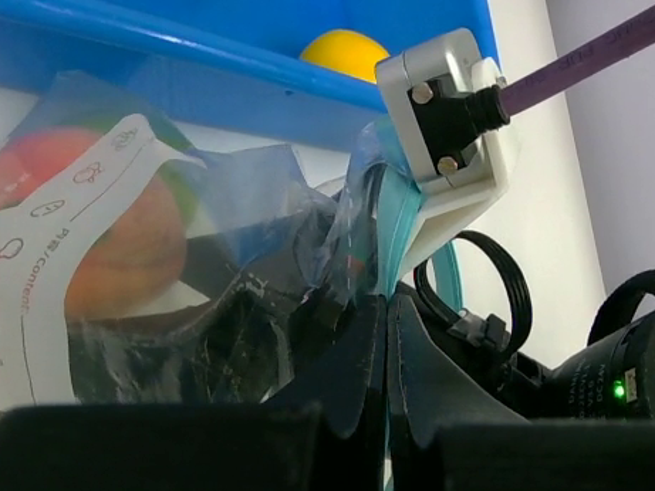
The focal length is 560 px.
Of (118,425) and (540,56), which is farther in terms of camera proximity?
(540,56)

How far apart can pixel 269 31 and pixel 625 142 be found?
0.564 metres

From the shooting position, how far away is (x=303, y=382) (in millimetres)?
91

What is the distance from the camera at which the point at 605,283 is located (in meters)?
0.751

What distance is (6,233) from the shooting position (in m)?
0.194

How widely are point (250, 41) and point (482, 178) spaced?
337 mm

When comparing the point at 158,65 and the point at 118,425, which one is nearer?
the point at 118,425

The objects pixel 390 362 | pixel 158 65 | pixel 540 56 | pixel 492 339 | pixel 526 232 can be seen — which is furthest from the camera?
pixel 540 56

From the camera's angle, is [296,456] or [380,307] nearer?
[296,456]

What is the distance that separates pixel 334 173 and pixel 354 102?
0.143 metres

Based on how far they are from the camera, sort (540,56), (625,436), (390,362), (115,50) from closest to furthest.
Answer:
1. (625,436)
2. (390,362)
3. (115,50)
4. (540,56)

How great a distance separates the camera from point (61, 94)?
30.8 cm

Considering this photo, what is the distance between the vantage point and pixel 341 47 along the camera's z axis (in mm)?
395

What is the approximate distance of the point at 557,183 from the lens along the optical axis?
710mm

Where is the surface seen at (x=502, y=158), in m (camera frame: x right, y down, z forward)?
(0.045, -0.022, 0.137)

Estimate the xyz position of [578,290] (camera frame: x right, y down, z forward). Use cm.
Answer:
(32.0, 5.7, 67.9)

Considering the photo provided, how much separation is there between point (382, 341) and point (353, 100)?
227mm

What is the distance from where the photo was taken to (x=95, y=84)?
1.001ft

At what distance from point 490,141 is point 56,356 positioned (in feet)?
0.500

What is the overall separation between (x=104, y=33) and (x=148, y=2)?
0.173 m

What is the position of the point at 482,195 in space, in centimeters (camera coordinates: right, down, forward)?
(4.1, -1.3, 14.3)

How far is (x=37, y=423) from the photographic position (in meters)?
0.036

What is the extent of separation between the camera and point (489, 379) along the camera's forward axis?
0.181 m
